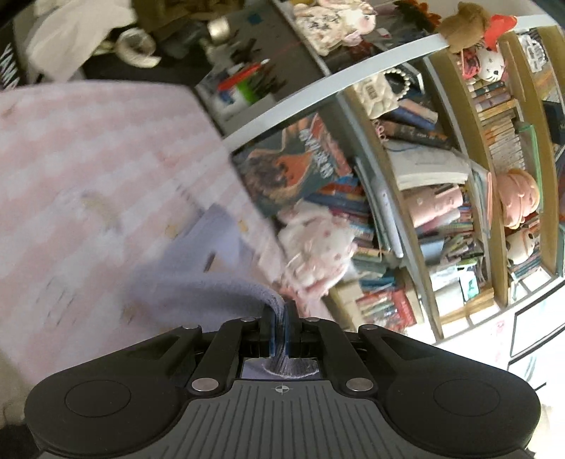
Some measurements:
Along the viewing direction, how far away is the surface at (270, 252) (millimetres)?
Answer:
roughly 586 mm
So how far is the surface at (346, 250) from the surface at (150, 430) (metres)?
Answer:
roughly 0.612 m
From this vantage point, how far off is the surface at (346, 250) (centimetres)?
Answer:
roughly 62.5 cm
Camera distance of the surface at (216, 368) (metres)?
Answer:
roughly 0.066 m
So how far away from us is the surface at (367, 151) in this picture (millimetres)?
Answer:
roughly 664 mm
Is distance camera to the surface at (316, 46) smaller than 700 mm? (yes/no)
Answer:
yes
